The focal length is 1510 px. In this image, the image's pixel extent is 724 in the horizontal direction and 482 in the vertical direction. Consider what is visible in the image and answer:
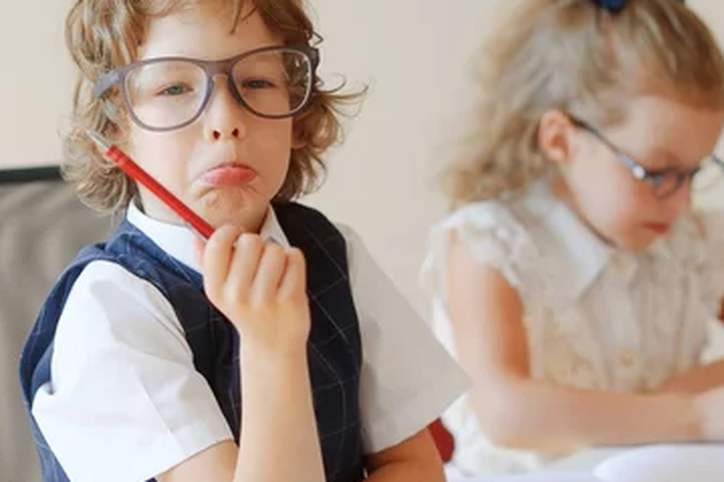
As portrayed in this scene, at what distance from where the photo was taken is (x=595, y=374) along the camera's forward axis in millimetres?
2017

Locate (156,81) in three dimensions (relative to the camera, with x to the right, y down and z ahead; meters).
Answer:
(-0.16, -0.12, 1.17)

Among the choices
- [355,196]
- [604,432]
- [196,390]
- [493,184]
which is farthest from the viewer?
[355,196]

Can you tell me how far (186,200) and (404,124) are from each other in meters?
1.79

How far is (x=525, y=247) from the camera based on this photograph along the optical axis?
1.97 m

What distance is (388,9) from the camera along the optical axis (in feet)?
9.37

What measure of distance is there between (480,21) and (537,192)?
3.28 ft

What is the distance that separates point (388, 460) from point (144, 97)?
39 cm

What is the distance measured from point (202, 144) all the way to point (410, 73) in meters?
1.79

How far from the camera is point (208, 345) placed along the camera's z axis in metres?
1.18

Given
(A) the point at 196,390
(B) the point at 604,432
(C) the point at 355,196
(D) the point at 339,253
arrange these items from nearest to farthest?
(A) the point at 196,390 < (D) the point at 339,253 < (B) the point at 604,432 < (C) the point at 355,196

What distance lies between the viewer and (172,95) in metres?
1.16

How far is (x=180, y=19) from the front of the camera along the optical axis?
3.86 feet

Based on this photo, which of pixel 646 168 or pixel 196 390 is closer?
pixel 196 390

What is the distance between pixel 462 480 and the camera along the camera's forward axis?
146 centimetres

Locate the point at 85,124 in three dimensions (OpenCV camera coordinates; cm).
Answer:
(-23, -10, 126)

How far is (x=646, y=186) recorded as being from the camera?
1944 millimetres

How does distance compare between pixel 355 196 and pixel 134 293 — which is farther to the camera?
pixel 355 196

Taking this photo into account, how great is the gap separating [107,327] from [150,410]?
0.08 metres

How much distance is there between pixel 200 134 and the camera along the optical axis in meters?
1.16

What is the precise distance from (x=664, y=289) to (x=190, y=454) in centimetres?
115

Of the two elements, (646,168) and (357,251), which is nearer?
(357,251)

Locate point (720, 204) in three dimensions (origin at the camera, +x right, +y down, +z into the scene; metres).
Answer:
(0.83, -0.08, 3.47)
